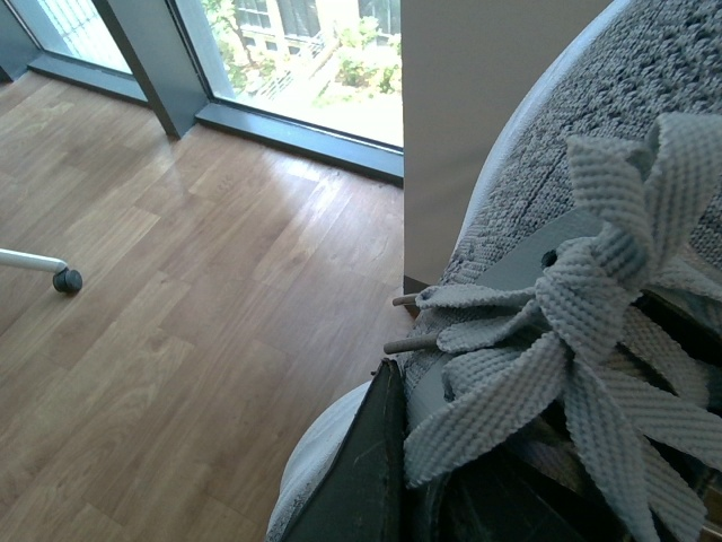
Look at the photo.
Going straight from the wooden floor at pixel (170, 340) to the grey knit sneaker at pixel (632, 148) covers 1035 mm.
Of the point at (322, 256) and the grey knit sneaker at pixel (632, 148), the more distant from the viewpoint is the point at (322, 256).
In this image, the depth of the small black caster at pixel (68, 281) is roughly 1067 mm.
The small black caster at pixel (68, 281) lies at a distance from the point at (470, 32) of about 1051 mm.
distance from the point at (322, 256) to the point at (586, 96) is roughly 976 mm
